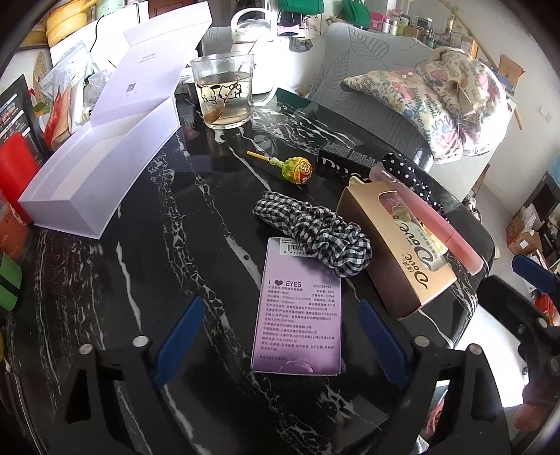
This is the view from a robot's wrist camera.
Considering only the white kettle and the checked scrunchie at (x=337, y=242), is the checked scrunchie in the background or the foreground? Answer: the foreground
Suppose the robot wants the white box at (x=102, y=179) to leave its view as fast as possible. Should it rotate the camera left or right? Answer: right
